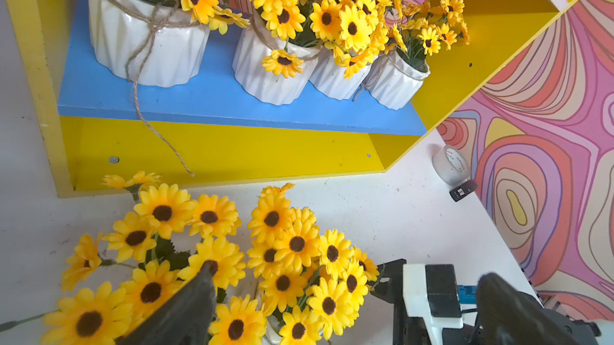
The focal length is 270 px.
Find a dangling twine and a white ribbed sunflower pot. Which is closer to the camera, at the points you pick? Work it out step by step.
Dangling twine: at (157, 24), depth ≈ 21.2 cm
White ribbed sunflower pot: at (394, 80), depth ≈ 43.9 cm
Compare the depths: 21.2 < 43.9
Answer: dangling twine
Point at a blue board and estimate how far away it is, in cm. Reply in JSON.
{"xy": [210, 100], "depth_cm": 28.0}
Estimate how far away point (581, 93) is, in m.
0.653
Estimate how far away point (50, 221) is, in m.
0.269
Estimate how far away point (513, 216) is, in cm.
75.8
